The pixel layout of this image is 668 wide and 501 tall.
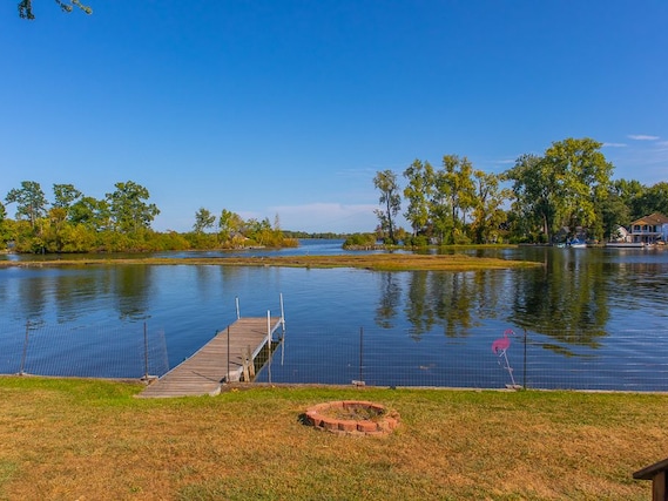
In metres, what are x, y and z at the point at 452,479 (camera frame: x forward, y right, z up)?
(7.10, 1.78, -3.44)

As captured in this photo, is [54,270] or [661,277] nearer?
[661,277]

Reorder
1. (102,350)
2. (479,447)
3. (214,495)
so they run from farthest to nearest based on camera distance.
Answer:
(102,350) → (479,447) → (214,495)

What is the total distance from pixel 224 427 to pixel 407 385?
285 inches

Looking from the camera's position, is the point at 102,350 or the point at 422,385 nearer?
the point at 422,385

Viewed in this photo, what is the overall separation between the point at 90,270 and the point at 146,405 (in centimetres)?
5731

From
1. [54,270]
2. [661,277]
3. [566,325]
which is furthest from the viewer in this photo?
[54,270]

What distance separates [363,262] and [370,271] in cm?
1023

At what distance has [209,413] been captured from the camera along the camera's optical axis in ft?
35.1

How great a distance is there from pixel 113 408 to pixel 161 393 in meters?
2.53

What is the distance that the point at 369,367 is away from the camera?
689 inches

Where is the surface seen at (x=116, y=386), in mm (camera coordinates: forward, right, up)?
(13844, -6535, -4100)

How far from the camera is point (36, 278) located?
52402mm

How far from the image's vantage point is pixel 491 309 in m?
30.6

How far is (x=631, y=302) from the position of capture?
32.2 meters

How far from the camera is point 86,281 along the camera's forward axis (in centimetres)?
4908

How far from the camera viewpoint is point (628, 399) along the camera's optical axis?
1168cm

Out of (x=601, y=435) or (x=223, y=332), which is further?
(x=223, y=332)

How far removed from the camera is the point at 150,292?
40.6 metres

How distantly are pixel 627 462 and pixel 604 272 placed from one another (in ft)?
161

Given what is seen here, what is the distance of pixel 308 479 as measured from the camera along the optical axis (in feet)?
23.2

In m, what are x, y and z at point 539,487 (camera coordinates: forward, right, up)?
(6.88, 2.96, -3.43)

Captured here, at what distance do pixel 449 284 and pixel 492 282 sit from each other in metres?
4.31
